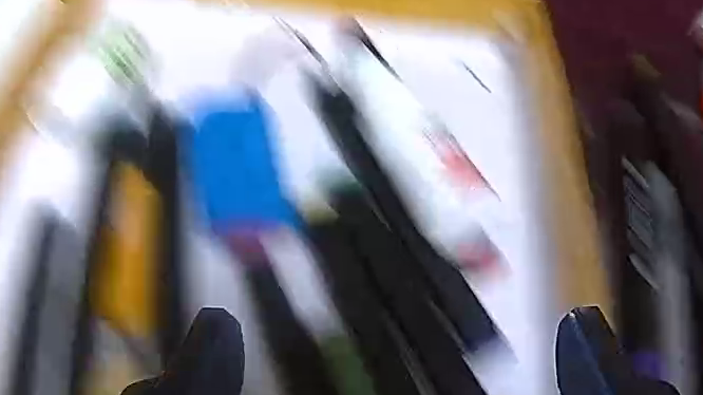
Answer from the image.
To reach the yellow-edged white tray at (x=569, y=199), which way would the blue block at (x=242, y=167) need to slide across the image, right or left? Return JSON.
Answer:
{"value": "right"}
Looking at this image, is the blue block at (x=242, y=167) too wide for a gripper whose fingers open to 7 cm? Return JSON.
Answer:
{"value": false}
